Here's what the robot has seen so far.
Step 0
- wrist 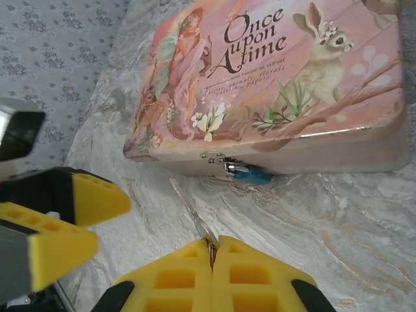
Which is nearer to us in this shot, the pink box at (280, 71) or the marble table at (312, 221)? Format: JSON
{"result": "pink box"}
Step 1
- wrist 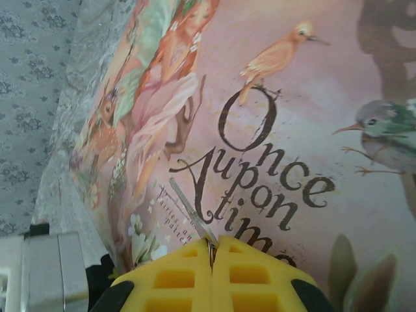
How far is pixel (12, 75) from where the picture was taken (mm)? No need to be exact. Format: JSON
{"result_mm": 508}
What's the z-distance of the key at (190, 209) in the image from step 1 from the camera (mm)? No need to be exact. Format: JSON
{"result_mm": 117}
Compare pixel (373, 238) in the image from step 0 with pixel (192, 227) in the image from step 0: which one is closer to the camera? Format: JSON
{"result": "pixel (373, 238) in the image from step 0"}
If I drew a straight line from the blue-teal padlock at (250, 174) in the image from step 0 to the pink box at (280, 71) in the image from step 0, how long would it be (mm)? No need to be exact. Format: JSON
{"result_mm": 85}
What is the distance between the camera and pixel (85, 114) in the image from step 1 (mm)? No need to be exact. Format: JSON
{"result_mm": 415}
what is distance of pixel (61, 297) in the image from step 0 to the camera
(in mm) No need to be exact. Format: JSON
{"result_mm": 431}
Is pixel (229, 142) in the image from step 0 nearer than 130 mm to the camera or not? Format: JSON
{"result": false}
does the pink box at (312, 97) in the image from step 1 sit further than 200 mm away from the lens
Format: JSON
{"result": false}
